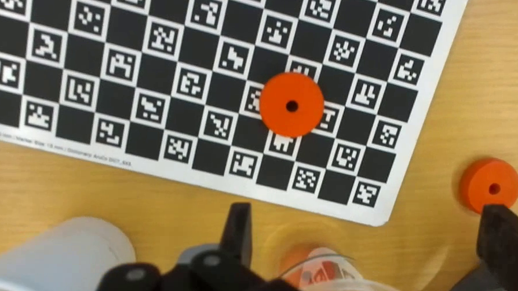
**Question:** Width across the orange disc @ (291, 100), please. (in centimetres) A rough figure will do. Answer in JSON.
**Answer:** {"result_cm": 4}

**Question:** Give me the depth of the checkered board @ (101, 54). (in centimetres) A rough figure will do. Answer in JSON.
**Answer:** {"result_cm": 24}

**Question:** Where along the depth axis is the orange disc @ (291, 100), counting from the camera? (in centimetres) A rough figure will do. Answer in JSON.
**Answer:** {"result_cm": 24}

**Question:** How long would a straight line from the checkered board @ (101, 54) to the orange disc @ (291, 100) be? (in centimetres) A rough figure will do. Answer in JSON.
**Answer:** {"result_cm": 11}

